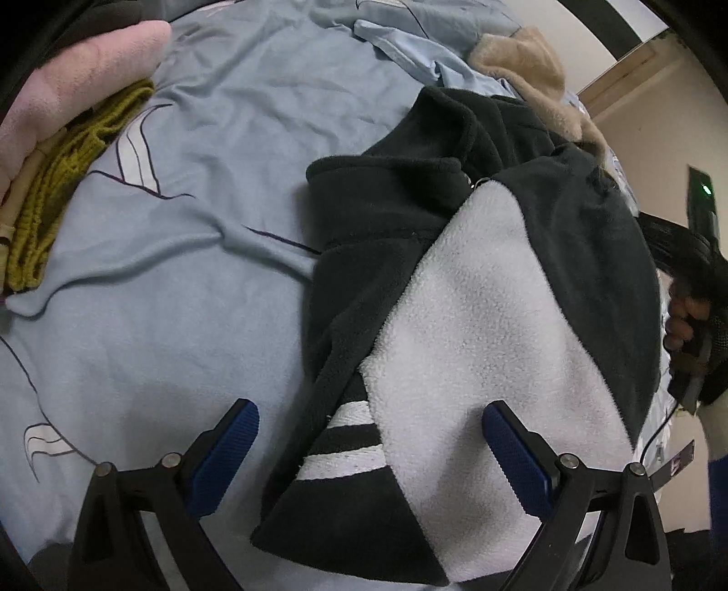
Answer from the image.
**Question:** How much distance separates the camera from the blue bed sheet at pixel [182, 296] (inches)?
**Answer:** 4.8 inches.

**Question:** Looking at this photo, what's the depth of the spot at pixel [351, 437] (inches)?
**Answer:** About 3.6 inches.

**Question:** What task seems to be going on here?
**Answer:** Someone seems to be folding clothes on a bed.

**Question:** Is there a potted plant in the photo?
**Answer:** No, there is no potted plant in the photo.

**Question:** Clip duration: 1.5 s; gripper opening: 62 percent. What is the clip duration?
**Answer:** The clip duration is 1.5 s.

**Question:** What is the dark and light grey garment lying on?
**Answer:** A blue sheet.

